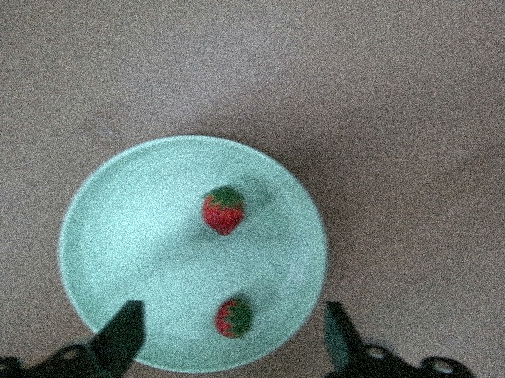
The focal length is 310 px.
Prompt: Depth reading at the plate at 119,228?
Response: ~9.4 inches

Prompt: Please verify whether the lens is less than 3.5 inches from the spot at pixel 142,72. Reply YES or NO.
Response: NO

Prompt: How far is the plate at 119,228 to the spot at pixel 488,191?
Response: ~12.1 inches

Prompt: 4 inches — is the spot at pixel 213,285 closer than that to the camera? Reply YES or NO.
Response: NO

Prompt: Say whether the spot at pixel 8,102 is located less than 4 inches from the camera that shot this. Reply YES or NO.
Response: NO

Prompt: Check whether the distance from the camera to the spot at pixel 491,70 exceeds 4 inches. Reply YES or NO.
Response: YES

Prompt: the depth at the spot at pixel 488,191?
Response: ~10.1 inches

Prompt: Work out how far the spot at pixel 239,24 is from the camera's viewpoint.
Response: ~8.3 inches

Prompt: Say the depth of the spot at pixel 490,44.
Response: ~9.0 inches

